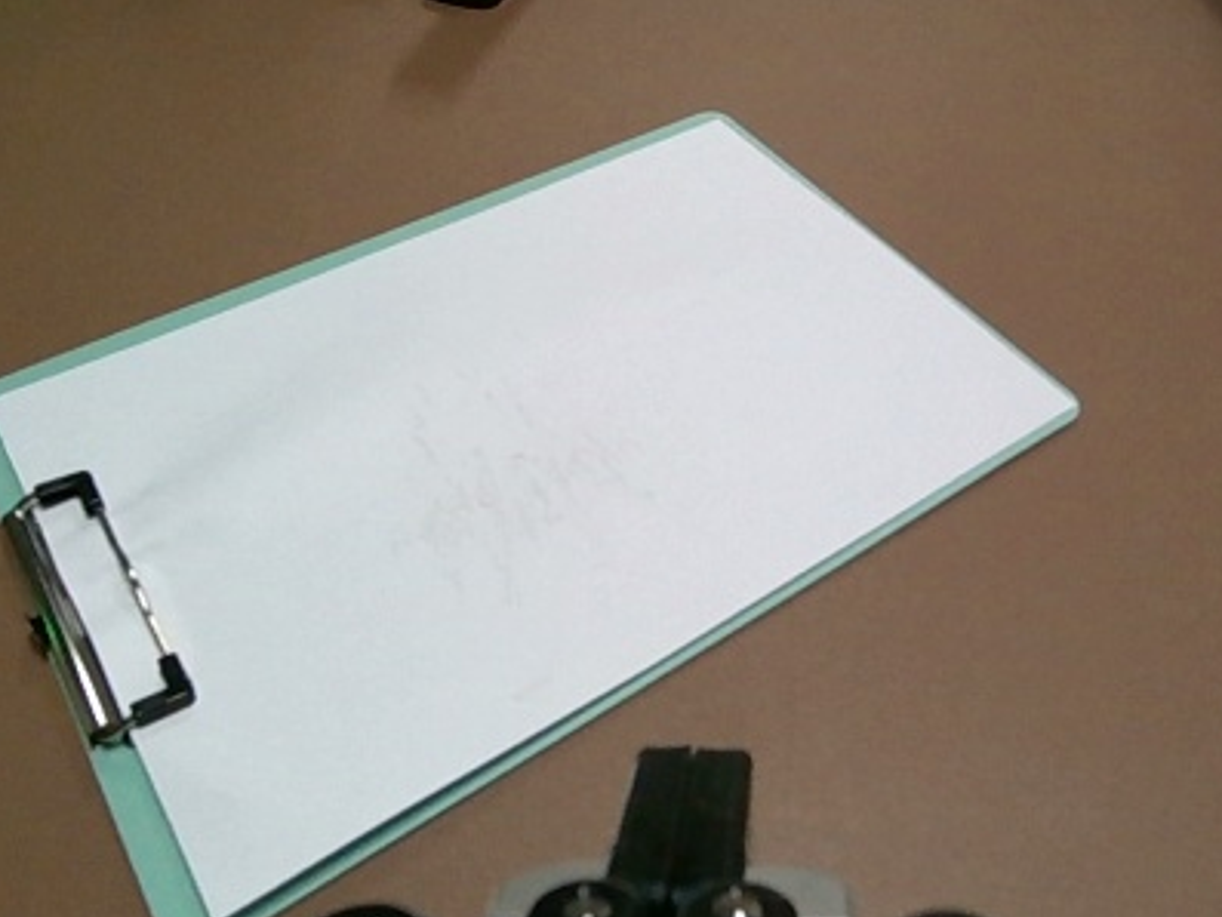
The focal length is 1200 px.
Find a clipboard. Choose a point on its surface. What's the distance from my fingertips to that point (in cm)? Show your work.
Where the fingertips would meet: at (698, 826), depth ~ 16.4 cm
Clipboard: at (444, 481), depth ~ 37.4 cm
Forward = object depth - fingertip depth = 37.4 - 16.4 = 21.0 cm
Right of the fingertips ~ -9.4 cm
Down from the fingertips ~ -3.2 cm
Total distance = sqrt(forward**2 + right**2 + down**2) = sqrt(21.0**2 + (-9.4)**2 + (-3.2)**2) = 23.2 cm
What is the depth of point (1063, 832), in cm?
30.6
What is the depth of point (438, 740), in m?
0.31
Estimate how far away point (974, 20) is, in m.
0.60
